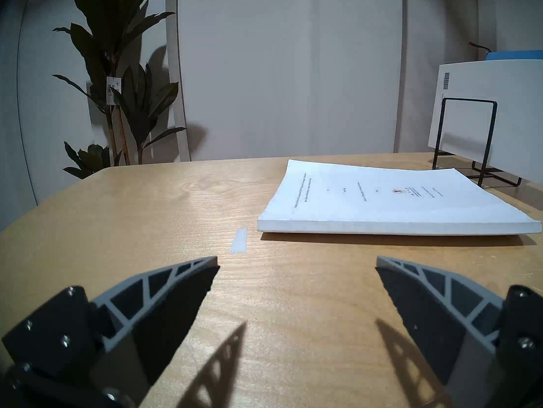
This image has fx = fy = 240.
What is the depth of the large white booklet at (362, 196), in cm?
30.3
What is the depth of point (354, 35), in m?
1.225
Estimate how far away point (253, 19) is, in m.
1.278
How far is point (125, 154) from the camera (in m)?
1.065
